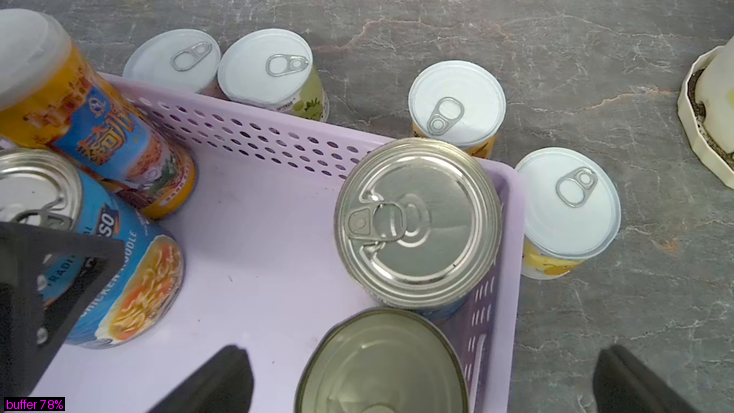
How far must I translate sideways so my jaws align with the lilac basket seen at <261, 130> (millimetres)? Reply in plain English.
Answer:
Compared with the fingertips, the lilac basket seen at <261, 130> sits off to the side by 118mm left.
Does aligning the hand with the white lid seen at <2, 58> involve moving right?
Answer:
No.
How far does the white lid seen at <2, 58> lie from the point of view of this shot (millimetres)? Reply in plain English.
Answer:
The camera is separated from the white lid seen at <2, 58> by 187mm.
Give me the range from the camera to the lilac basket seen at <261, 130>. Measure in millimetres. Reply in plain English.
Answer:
Measured from the camera, the lilac basket seen at <261, 130> is 270mm away.
